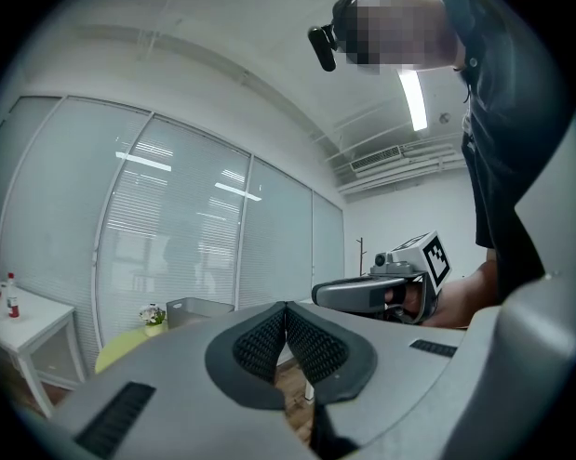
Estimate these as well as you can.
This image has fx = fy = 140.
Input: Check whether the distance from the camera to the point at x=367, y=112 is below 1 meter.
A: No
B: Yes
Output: A
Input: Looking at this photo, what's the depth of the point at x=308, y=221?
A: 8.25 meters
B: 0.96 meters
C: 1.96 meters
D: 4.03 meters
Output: C
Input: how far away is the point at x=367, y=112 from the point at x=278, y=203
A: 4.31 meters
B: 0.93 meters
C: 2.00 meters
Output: C
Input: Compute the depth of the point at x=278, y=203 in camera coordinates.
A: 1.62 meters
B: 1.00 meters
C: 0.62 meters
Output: A
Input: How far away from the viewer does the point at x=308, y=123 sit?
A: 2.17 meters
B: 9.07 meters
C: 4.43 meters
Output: A
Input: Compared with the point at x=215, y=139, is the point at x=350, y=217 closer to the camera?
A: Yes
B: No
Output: B
